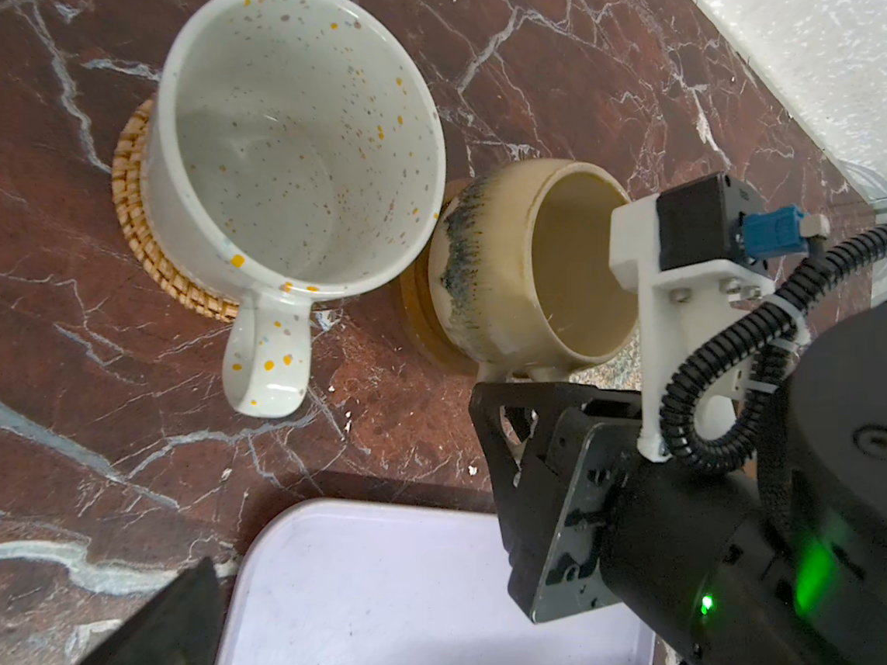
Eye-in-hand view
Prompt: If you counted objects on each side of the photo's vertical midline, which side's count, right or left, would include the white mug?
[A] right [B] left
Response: [B]

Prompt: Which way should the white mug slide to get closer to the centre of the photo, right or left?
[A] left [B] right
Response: [B]

